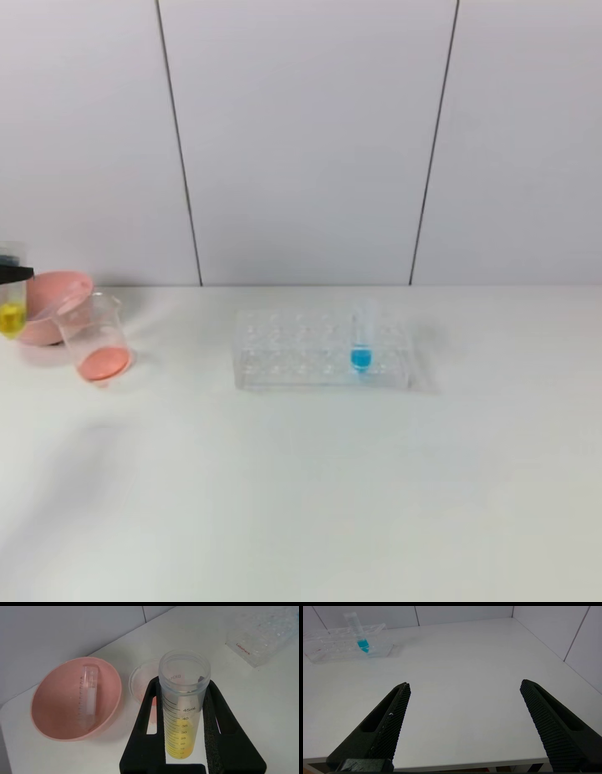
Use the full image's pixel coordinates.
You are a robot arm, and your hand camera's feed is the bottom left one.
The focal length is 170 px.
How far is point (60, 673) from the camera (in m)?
0.31
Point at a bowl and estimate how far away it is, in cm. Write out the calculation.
Position in the image: (53, 726)
Opposite edges: (42, 733), (110, 665)
Size in the image = √((110 − 42)² + (733 − 665)²) = 96 px
True size ≈ 14.8 cm
Distance = focal length × true size ÷ size in the image = 170 × 14.8 ÷ 96 = 26.2 cm
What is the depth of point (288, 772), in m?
0.27
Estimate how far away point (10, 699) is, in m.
0.36
